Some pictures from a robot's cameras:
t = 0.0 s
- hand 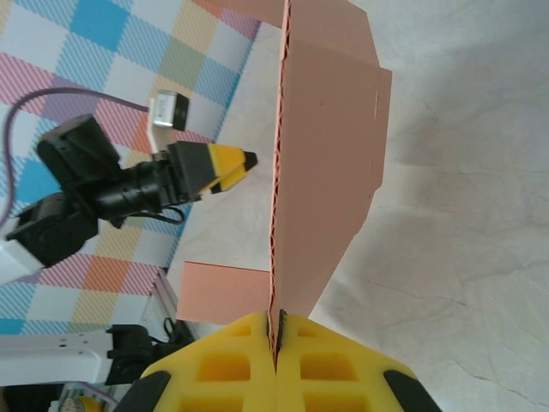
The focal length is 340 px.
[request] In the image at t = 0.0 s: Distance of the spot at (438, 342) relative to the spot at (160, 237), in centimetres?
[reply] Roughly 70.6 cm
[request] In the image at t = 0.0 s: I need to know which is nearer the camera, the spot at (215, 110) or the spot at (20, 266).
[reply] The spot at (20, 266)
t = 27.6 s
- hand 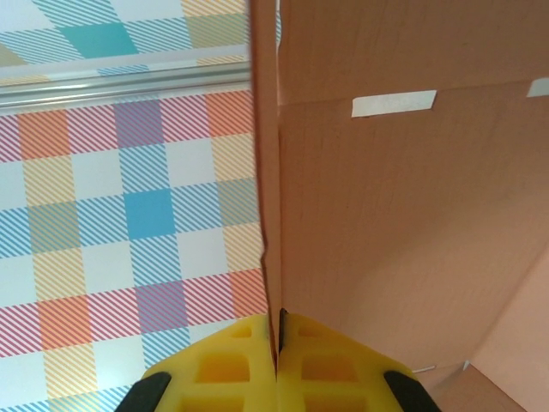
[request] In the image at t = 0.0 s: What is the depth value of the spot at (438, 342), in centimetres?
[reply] Roughly 28.3 cm
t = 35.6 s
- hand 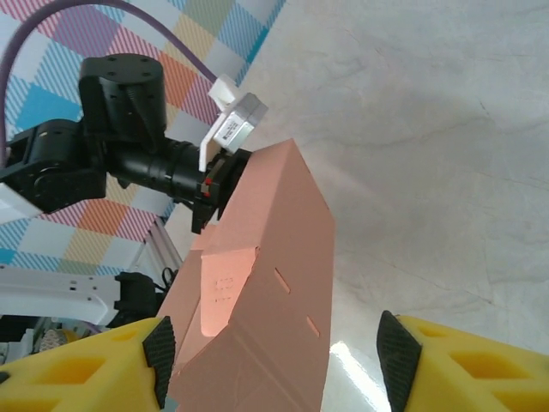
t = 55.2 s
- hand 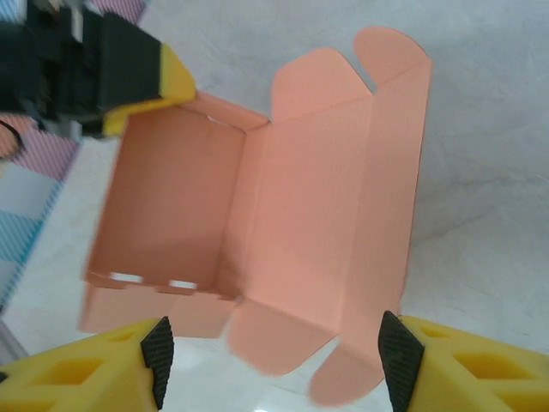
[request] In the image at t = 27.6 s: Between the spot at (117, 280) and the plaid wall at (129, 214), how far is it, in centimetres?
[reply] Roughly 12.4 cm
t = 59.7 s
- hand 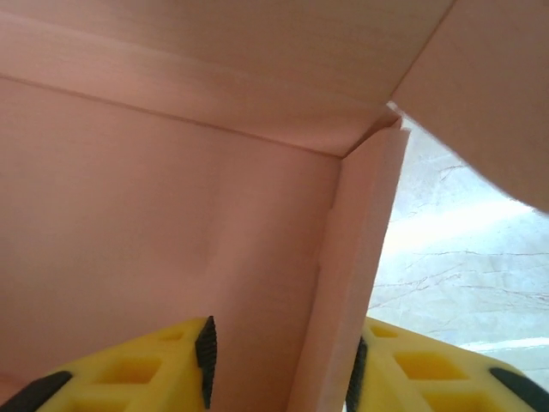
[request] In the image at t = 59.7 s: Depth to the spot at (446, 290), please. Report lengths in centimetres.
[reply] Roughly 20.1 cm
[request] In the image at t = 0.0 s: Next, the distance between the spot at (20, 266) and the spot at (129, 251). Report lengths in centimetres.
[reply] Roughly 44.9 cm
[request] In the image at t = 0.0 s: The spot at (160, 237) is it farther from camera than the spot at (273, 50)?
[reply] Yes
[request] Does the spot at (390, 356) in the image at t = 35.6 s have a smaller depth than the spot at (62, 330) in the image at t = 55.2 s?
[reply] Yes
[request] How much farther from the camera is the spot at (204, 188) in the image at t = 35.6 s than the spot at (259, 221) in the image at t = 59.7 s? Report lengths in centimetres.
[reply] 17.3 cm
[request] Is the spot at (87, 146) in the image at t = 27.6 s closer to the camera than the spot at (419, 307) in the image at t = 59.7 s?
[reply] No
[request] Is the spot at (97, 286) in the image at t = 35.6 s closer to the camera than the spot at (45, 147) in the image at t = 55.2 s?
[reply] Yes
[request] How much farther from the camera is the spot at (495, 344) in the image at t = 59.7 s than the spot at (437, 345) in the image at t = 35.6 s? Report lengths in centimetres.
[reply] 13.5 cm
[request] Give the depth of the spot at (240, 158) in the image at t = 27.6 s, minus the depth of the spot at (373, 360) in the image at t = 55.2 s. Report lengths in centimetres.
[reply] 49.9 cm
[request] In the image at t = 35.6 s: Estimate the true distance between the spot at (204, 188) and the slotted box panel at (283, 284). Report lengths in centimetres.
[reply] Roughly 13.5 cm
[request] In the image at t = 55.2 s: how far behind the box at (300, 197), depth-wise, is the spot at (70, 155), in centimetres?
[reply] Roughly 44.9 cm
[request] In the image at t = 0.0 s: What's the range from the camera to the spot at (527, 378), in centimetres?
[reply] Roughly 23.1 cm
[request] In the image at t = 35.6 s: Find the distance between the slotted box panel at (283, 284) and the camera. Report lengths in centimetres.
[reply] Roughly 20.0 cm
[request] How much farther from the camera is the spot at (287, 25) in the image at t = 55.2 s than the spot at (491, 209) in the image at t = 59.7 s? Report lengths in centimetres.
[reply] 25.7 cm
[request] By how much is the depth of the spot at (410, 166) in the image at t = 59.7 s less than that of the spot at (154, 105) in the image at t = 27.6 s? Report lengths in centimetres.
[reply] 47.1 cm
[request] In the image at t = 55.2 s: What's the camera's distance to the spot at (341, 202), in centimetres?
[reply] Roughly 20.4 cm
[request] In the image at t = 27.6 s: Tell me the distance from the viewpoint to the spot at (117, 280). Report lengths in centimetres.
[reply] Roughly 62.3 cm
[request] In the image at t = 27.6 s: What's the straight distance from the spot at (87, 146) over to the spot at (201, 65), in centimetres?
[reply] Roughly 26.3 cm
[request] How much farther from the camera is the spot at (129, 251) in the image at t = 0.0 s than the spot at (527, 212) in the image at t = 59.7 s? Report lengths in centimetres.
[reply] 65.1 cm
